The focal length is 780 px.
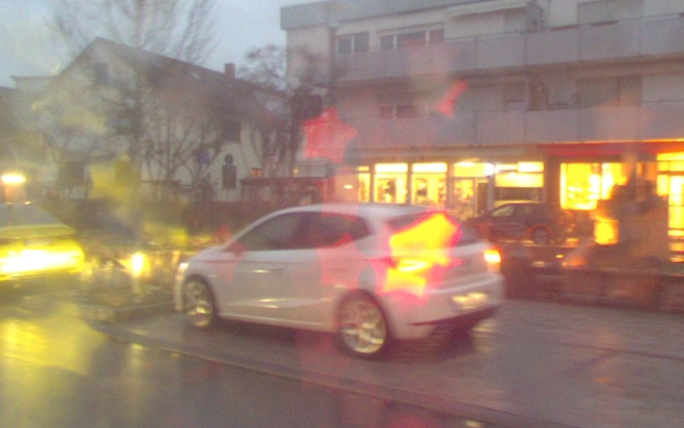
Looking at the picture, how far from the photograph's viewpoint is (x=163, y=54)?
10920 mm

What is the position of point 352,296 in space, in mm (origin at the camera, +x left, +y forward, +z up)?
(-114, 7439, -756)

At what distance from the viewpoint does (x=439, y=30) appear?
3199 cm

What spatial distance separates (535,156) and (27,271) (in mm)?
21020

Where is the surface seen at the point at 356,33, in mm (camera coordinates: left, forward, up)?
(-673, 34548, 7830)

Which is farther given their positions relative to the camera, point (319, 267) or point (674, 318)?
point (674, 318)

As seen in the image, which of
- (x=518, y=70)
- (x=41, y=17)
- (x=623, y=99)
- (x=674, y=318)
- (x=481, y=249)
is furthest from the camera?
(x=518, y=70)

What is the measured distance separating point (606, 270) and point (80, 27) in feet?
26.4

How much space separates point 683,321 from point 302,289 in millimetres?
4563

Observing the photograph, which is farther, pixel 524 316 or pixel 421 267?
pixel 524 316

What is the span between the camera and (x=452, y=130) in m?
29.9

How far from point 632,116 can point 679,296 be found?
1786 centimetres

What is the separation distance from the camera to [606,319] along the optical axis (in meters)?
9.34

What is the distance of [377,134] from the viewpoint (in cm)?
3217

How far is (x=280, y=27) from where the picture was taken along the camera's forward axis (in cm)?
3702

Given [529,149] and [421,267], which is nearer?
[421,267]

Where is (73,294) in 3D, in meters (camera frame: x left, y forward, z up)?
(3.93, 11.89, -1.15)

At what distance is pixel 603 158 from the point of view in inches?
1091

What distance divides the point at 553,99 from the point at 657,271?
20.1 m

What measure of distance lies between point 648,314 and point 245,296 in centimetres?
487

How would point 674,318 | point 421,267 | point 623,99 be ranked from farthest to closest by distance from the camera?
point 623,99 → point 674,318 → point 421,267

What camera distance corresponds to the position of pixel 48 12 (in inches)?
428

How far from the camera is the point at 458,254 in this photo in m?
7.37
